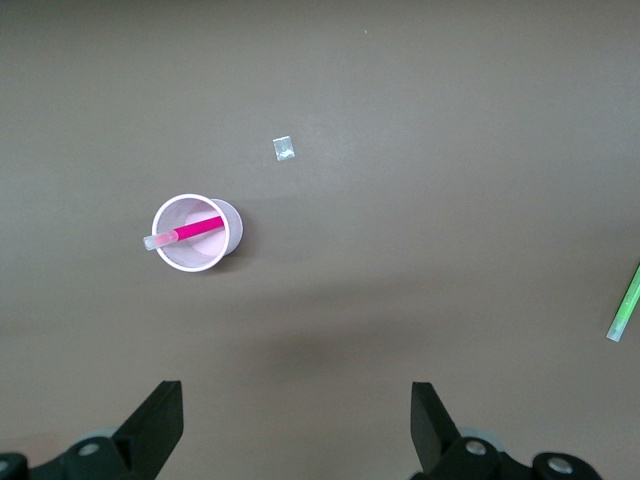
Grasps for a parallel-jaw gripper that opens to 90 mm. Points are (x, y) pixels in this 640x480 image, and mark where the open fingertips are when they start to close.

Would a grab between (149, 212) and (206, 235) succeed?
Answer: Yes

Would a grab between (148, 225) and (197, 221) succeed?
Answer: Yes

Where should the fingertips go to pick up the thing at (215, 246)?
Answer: [[138, 234], [206, 234]]

